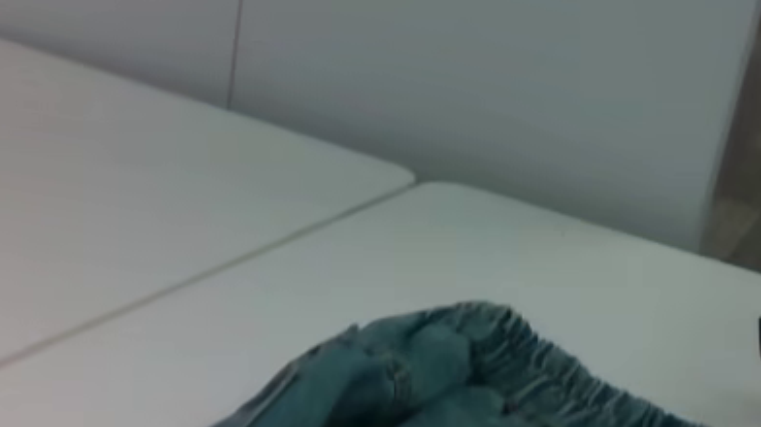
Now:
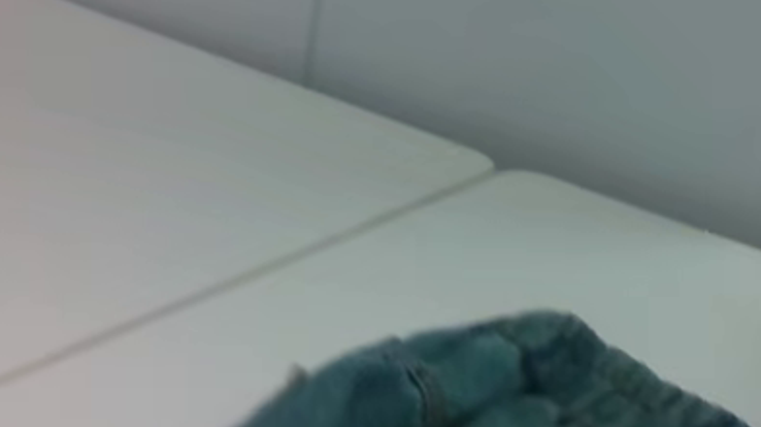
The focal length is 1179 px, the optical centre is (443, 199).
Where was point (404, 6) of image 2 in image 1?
[324, 27]
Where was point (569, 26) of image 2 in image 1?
[484, 41]
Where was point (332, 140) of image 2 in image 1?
[258, 159]
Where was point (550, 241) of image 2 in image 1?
[471, 247]
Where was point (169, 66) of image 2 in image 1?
[93, 93]
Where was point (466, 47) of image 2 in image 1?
[386, 64]
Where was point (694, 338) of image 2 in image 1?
[609, 332]
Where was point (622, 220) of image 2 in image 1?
[540, 225]
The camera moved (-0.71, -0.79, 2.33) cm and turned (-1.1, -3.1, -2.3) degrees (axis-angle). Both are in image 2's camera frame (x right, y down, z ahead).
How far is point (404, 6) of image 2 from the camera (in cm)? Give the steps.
Same point in image 1: (324, 27)
Lens distortion: small
Corrected for the turn = (324, 27) rotated by (1.1, 3.1, 2.3) degrees = (395, 1)
Shift in x = 395 - 404 = -9 px, too small to triangulate
Estimated depth ≈ 84.1 cm
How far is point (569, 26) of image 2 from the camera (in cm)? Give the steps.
Same point in image 1: (484, 41)
Lens distortion: small
Corrected for the turn = (484, 41) rotated by (1.1, 3.1, 2.3) degrees = (555, 20)
Shift in x = 555 - 569 = -14 px
Pixels from centre = 555 - 443 = 112 px
Depth = (focal length × move right - pixels from centre × move ahead) / shift = (1179 × (-0.71) - 112 × 2.33) / (-14) = (-837.09 - 260.96) / (-14) = -1098.05 / (-14) = 78.4 cm
